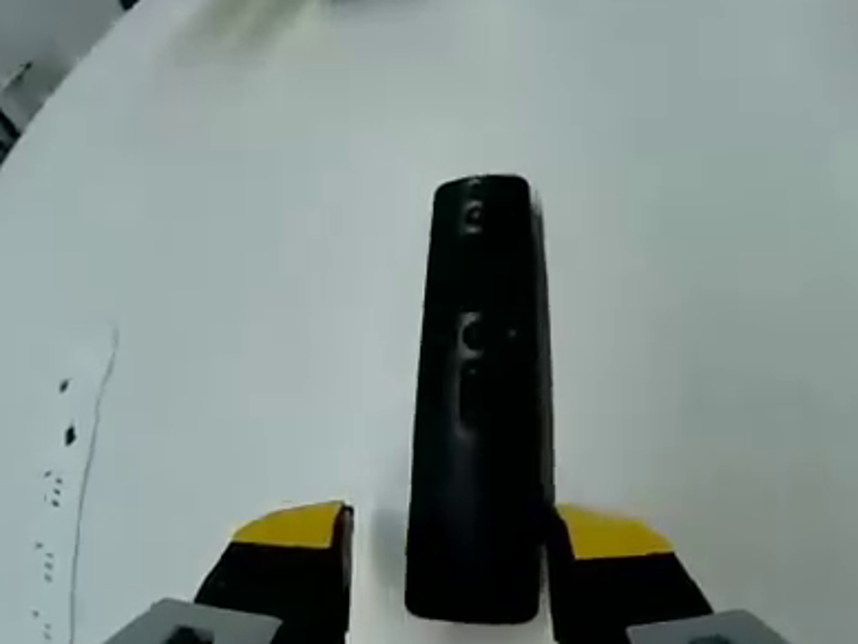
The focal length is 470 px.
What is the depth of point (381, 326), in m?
0.168
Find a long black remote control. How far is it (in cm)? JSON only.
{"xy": [480, 490], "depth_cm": 12.1}
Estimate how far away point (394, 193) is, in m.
0.201
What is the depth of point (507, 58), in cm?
23.7
